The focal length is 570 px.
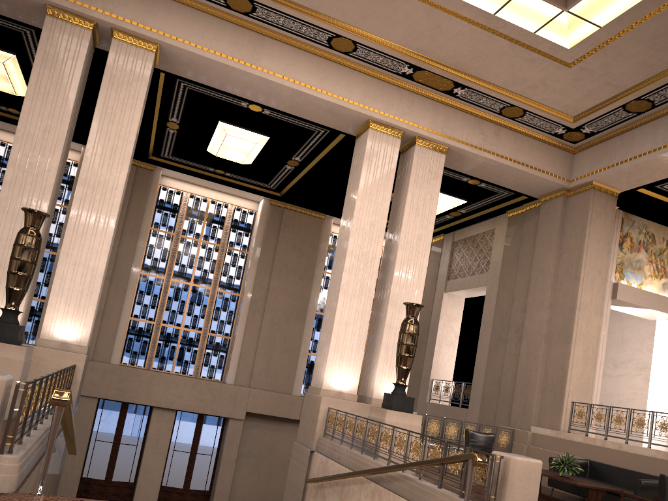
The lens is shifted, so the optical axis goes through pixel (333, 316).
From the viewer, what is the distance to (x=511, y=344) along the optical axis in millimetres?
13480

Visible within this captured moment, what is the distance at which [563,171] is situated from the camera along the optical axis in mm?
12556

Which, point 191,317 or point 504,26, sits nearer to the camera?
point 504,26

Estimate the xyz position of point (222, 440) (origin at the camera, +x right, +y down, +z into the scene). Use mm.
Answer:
(-3213, 3568, 16601)

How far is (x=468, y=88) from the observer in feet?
36.3

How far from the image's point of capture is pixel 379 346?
11098mm

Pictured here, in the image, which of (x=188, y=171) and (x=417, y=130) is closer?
(x=417, y=130)

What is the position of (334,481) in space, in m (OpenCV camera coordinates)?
(0.01, 2.58, 8.98)

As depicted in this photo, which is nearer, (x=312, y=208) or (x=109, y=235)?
(x=109, y=235)

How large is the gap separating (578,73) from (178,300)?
11.8 meters

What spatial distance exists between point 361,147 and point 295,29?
7.97 ft

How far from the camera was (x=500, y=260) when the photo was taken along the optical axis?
48.3 ft

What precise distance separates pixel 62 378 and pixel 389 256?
661 centimetres

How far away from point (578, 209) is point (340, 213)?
7282 millimetres

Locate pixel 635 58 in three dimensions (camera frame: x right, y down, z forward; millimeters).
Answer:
(4957, -4240, 9443)

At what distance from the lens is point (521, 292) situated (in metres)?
13.5

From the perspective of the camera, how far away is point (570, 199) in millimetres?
12669

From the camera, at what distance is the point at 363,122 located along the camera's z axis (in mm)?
11311

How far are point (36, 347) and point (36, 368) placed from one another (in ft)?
1.07

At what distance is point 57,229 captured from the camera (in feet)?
52.0

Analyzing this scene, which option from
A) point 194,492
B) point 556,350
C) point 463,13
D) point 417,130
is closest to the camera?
point 463,13

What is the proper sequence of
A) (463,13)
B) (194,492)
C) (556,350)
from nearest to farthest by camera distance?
(463,13)
(556,350)
(194,492)

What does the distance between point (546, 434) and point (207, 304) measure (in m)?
10.2
